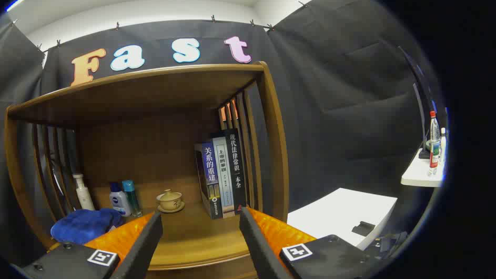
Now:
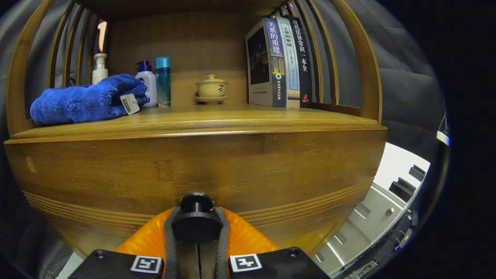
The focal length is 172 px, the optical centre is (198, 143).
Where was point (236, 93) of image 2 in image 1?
[192, 194]
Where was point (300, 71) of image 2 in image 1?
[234, 189]
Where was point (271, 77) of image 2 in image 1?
[209, 200]
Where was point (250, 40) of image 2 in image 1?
[196, 152]
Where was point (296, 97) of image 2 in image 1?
[231, 209]
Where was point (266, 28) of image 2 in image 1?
[203, 154]
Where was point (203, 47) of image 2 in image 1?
[159, 159]
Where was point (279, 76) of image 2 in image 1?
[215, 199]
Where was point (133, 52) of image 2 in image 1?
[103, 165]
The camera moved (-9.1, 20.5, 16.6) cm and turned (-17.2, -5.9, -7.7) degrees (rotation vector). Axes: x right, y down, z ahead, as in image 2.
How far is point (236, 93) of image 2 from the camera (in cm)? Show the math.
In image 1: (192, 194)
Lens distortion: too large to triangulate
Estimated depth ≈ 50.9 cm
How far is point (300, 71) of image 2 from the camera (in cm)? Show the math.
In image 1: (234, 189)
Lens distortion: too large to triangulate
Estimated depth ≈ 30.1 cm
